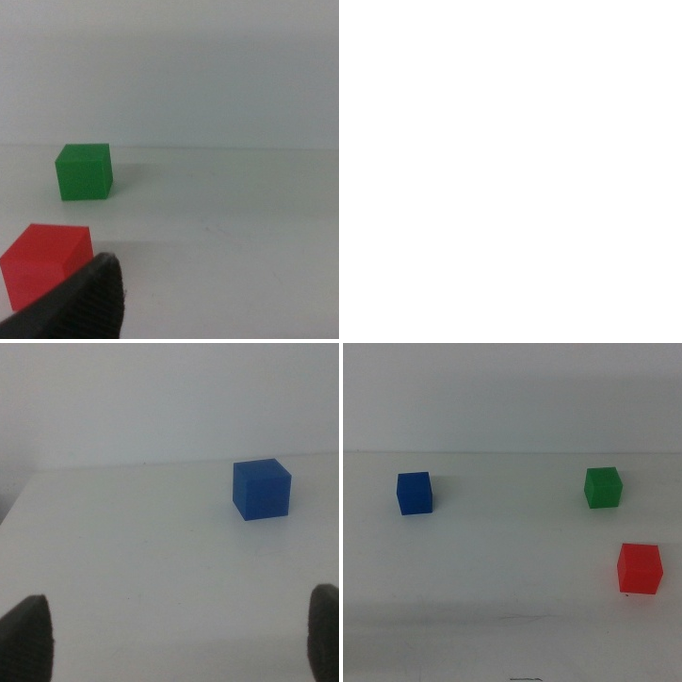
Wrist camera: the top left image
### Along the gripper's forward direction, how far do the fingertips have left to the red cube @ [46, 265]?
18.4 centimeters

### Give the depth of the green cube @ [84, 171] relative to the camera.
49.5 centimeters

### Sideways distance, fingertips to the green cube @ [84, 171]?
left: 17.8 centimeters

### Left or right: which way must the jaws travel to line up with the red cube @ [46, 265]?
left

